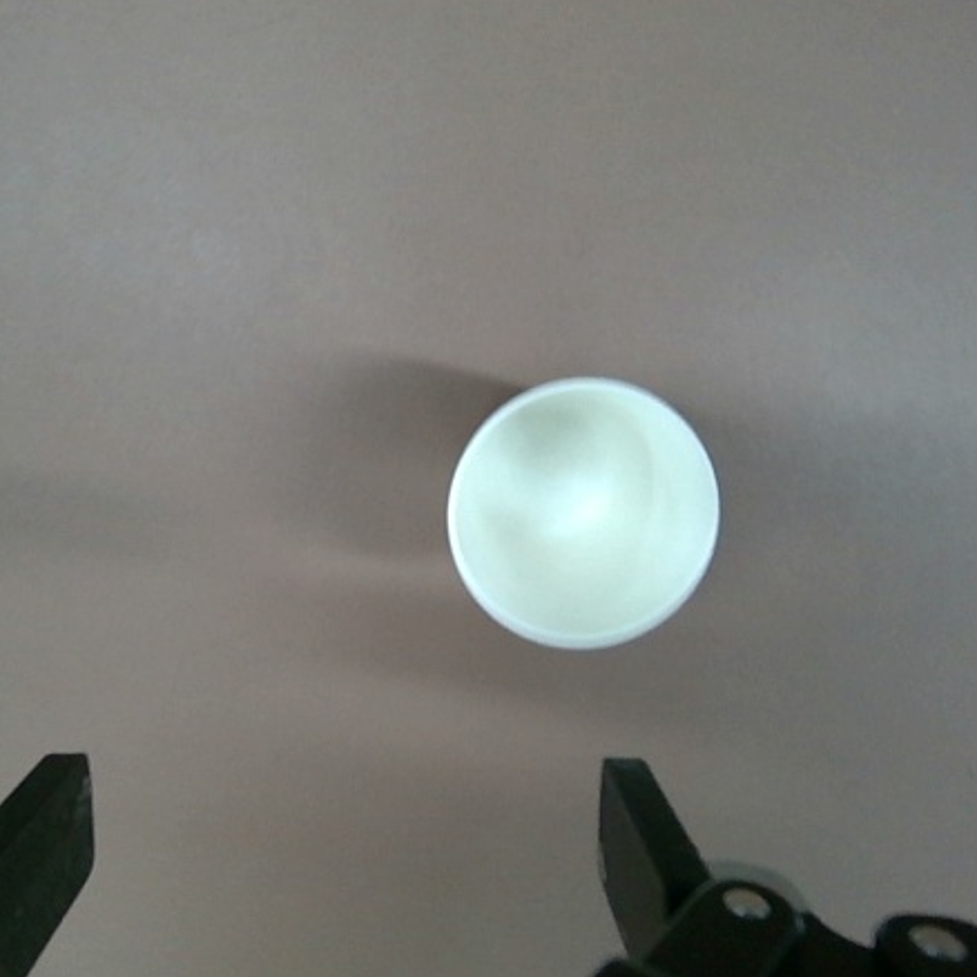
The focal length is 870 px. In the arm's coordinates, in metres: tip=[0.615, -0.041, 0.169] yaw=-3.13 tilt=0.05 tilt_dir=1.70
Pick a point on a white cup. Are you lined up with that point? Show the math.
White cup: pixel (583, 502)
Spot straight below the gripper: (370, 576)
Gap right in the image ~ 0.080 m
Gap up in the image ~ 0.028 m
Image right, in the arm's axes = (cos(yaw), sin(yaw)) = (cos(-3.13), sin(-3.13)) = (-1.000, -0.012)
Image up, in the arm's axes = (-sin(yaw), cos(yaw)) = (0.012, -1.000)
Move = gap right * image right + gap up * image up = 0.080 * (-1.000, -0.012) + 0.028 * (0.012, -1.000) = (-0.080, -0.029) m
Target = tip + move = (0.615, -0.041) + (-0.080, -0.029) = (0.535, -0.070) m
Length of the move = sqrt((-0.080)**2 + (-0.029)**2) = 0.085 m
Lined up (within 0.02 m)? 0.085 >= 0.02, so no
